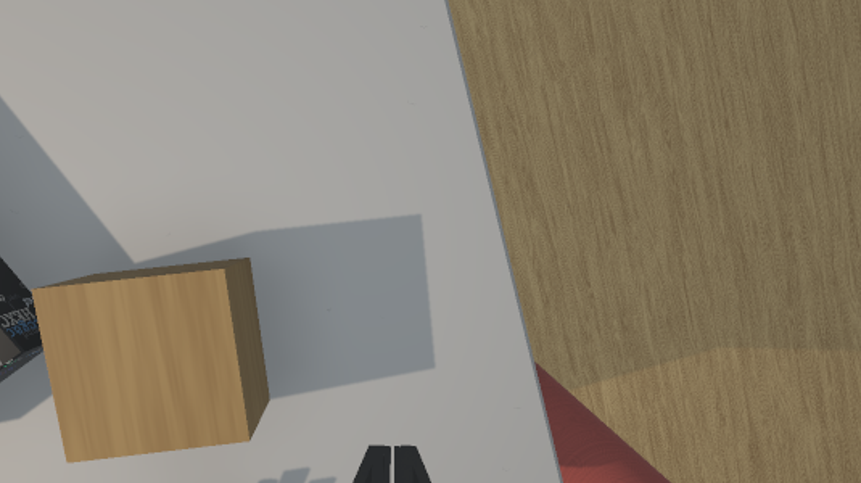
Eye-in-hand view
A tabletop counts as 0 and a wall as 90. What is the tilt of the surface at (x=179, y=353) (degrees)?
0
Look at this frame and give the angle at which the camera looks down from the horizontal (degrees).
81
